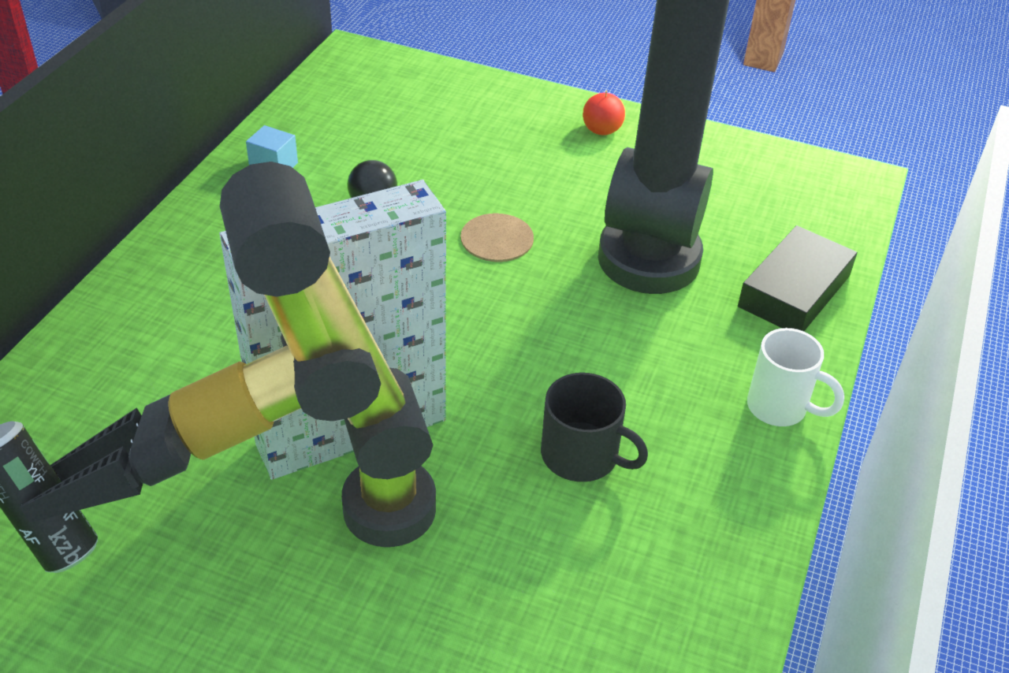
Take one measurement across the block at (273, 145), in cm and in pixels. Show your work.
Real size ≈ 6.6 cm
Endpoints: (246, 144), (295, 147)
Size in pixels = √((295 - 246)² + (147 - 144)²) = 49 px
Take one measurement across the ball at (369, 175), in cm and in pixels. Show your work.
Real size ≈ 6.0 cm
Endpoints: (347, 182), (392, 170)
Size in pixels = √((392 - 347)² + (182 - 170)²) = 47 px
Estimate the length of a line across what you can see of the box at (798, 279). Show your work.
Real size ≈ 9.3 cm
Endpoints: (768, 255), (826, 303)
Size in pixels = √((826 - 768)² + (303 - 255)²) = 75 px
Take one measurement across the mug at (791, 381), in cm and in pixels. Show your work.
Real size ≈ 10.4 cm
Endpoints: (779, 329), (800, 420)
Size in pixels = √((800 - 779)² + (420 - 329)²) = 93 px
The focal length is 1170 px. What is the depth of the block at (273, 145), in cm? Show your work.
Depth = focal length · real size / size in pixels = 1170 · 6.6 / 49 = 157.6 cm
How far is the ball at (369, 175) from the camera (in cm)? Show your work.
Depth = focal length · real size / size in pixels = 1170 · 6.0 / 47 = 149.4 cm
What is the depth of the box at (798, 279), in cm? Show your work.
Depth = focal length · real size / size in pixels = 1170 · 9.3 / 75 = 145.1 cm
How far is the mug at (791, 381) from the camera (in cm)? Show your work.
Depth = focal length · real size / size in pixels = 1170 · 10.4 / 93 = 130.8 cm
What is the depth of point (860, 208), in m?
1.608
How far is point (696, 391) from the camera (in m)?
1.348
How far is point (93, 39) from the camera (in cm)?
135.9
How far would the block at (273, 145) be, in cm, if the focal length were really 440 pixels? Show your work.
Depth = focal length · real size / size in pixels = 440 · 6.6 / 49 = 59.3 cm
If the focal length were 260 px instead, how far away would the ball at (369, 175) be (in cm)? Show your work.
Depth = focal length · real size / size in pixels = 260 · 6.0 / 47 = 33.2 cm
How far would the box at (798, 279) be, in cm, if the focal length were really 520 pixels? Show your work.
Depth = focal length · real size / size in pixels = 520 · 9.3 / 75 = 64.5 cm
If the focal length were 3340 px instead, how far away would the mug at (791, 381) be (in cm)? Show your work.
Depth = focal length · real size / size in pixels = 3340 · 10.4 / 93 = 373.5 cm
